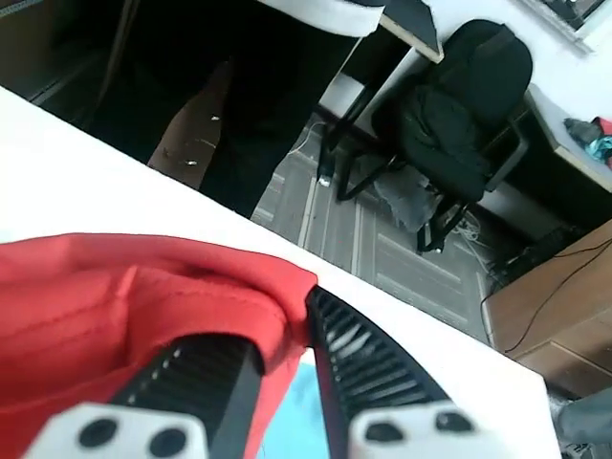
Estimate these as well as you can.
Tell me the distance from the camera to the black chair @ [459, 106]. Measure in meters. Answer in a sentence.
=> From the viewpoint of this photo, the black chair @ [459, 106] is 1.72 metres away.
Give the depth of pixel [518, 421] relative to the camera. Measure in meters. Tell me briefly.
=> The camera sees pixel [518, 421] at a depth of 0.49 metres.
Range to pixel [316, 267], in meters? Answer in a sentence.
=> From the viewpoint of this photo, pixel [316, 267] is 0.47 metres away.
How far does the camera sit from pixel [549, 314], in meters? Tell me briefly.
=> Measured from the camera, pixel [549, 314] is 1.57 metres away.
how far away is pixel [125, 412] from the camera in this shot
Measure in meters. Tell me briefly.
=> Measured from the camera, pixel [125, 412] is 0.08 metres away.
Find the real distance, not the image one, between the black chair @ [459, 106] and pixel [518, 421]. Measure in meters. Answer in a sentence.
=> The vector from the black chair @ [459, 106] to pixel [518, 421] has a length of 1.46 metres.
Tell me how far into the scene pixel [473, 73] sits, measured from the camera. Measure in meters. Tell me briefly.
=> The camera is separated from pixel [473, 73] by 1.66 metres.
Which object has the greater depth, pixel [579, 116] or pixel [79, 119]? Answer in a sentence.
=> Comparing pixel [79, 119] and pixel [579, 116], the more distant object is pixel [579, 116].
